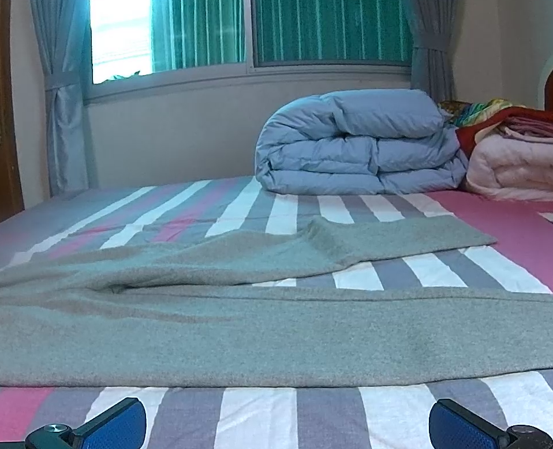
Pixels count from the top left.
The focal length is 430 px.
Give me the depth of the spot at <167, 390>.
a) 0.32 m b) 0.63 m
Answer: a) 0.32 m
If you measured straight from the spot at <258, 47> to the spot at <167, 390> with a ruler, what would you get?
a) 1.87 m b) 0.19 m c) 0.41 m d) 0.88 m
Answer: a) 1.87 m
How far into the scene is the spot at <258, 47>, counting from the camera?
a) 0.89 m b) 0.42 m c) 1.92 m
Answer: c) 1.92 m
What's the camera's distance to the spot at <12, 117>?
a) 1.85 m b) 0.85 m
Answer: a) 1.85 m
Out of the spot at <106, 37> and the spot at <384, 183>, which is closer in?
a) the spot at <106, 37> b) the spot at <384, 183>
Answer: b) the spot at <384, 183>
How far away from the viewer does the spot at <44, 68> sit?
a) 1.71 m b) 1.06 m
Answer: a) 1.71 m
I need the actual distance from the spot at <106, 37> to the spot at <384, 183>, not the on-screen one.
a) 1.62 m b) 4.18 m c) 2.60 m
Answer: a) 1.62 m
